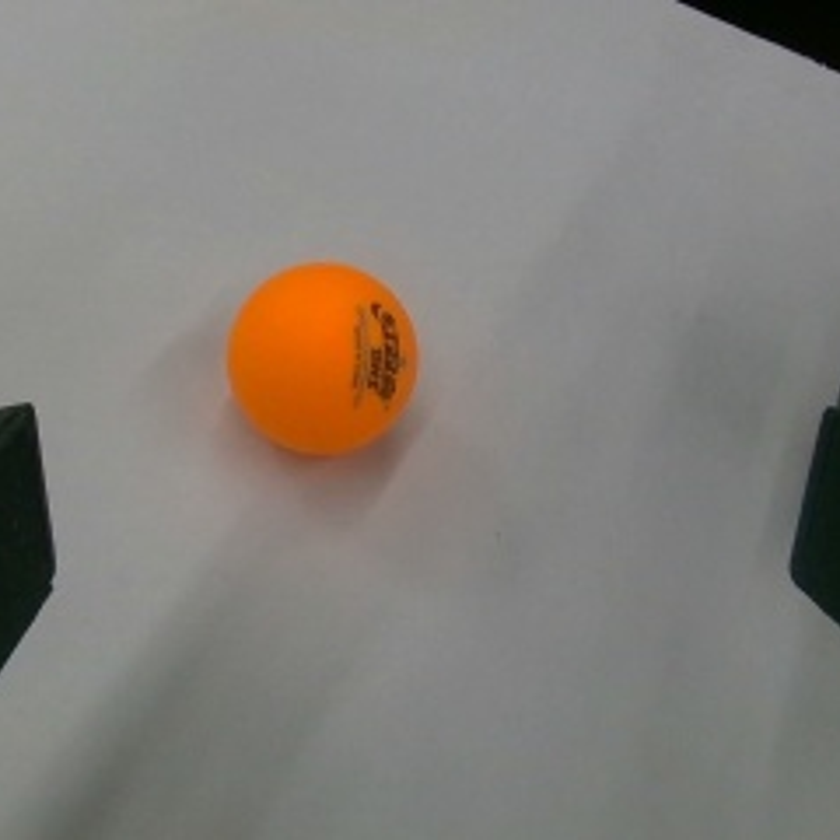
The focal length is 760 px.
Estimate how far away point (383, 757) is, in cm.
14.1
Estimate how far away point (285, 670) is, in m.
0.146
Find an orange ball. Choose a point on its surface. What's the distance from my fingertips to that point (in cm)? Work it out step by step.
Where the fingertips would meet: at (407, 434), depth ≈ 11.2 cm
Orange ball: at (320, 348), depth ≈ 14.4 cm
Forward = object depth - fingertip depth = 14.4 - 11.2 = 3.2 cm
Right of the fingertips ≈ -1.4 cm
Down from the fingertips ≈ -1.6 cm
Distance = sqrt(forward^2 + right^2 + down^2) = sqrt(3.2^2 + (-1.4)^2 + (-1.6)^2) = 3.8 cm
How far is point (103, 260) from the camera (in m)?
0.191
